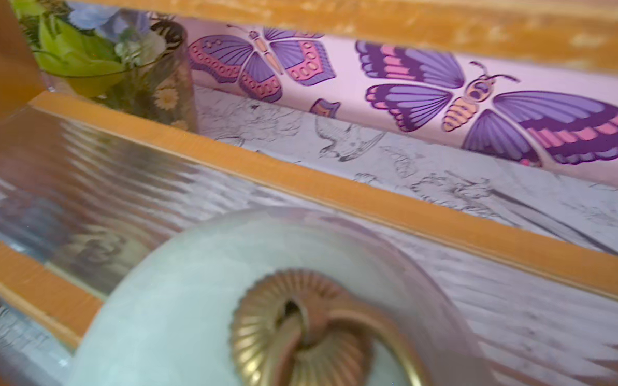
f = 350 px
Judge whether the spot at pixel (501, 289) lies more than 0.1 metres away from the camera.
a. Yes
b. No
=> a. Yes
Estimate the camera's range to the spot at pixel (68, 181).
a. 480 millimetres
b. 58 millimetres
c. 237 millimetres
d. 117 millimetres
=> c. 237 millimetres
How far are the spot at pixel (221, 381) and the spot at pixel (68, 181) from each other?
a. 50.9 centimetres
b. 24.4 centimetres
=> b. 24.4 centimetres
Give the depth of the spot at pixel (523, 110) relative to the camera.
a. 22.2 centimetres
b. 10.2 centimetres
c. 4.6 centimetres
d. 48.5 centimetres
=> d. 48.5 centimetres
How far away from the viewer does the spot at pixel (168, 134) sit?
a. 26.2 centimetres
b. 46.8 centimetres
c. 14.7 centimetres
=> a. 26.2 centimetres
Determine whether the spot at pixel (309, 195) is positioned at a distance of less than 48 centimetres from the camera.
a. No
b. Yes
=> b. Yes
